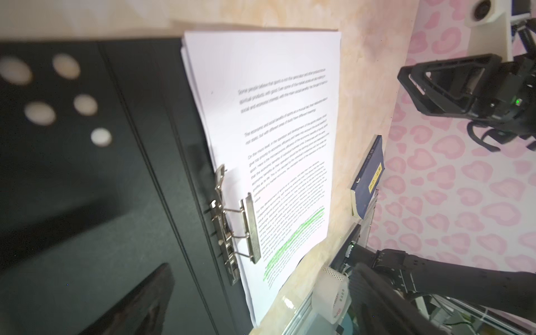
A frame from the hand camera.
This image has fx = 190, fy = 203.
Query: What's the along-axis gap between the gripper tips and the metal clip at <250, 229>, in centimetres? Answer in JSON.
Result: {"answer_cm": 7.1}
Query: Is my end effector aligned on the metal clip at <250, 229> inside 2 cm? Answer in JSON.
Result: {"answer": false}
